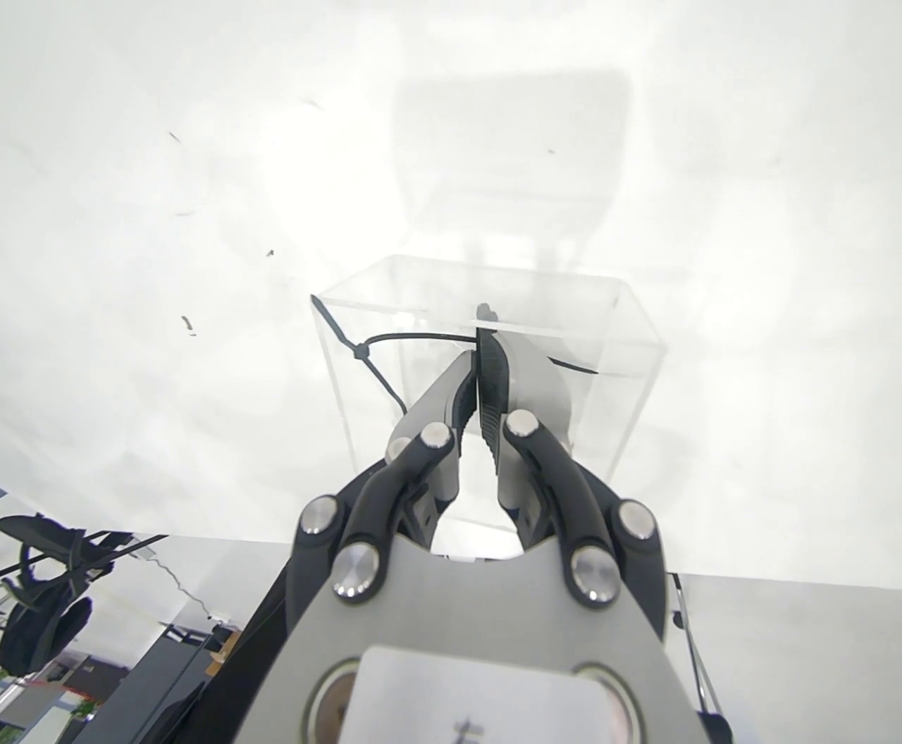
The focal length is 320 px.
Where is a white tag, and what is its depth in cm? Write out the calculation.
Pixel: (409, 696)
Edge pixels: (351, 695), (606, 695)
Size in pixels = 606 - 351 = 255 px
True size ≈ 3.6 cm
Distance = focal length × true size / size in pixels = 320 × 3.6 / 255 = 4.5 cm
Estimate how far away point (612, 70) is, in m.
0.082
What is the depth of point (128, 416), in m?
0.224
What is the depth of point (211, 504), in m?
0.272
